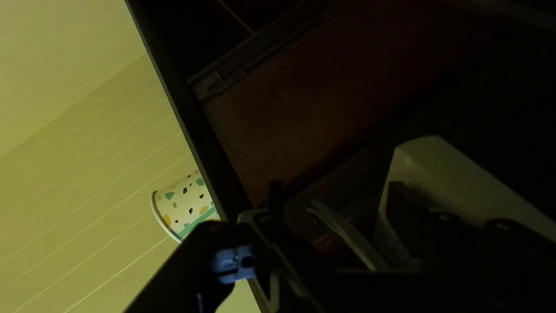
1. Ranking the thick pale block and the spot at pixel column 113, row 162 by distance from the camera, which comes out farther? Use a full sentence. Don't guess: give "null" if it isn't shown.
Comparing the spot at pixel column 113, row 162 and the thick pale block, the more distant object is the spot at pixel column 113, row 162.
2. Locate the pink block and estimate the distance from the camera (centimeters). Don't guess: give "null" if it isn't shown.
null
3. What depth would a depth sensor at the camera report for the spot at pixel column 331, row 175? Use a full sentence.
Seen from the camera, the spot at pixel column 331, row 175 lies at a depth of 22.1 cm.
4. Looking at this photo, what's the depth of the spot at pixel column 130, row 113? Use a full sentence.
Looking through the camera, the spot at pixel column 130, row 113 is about 92.4 cm away.
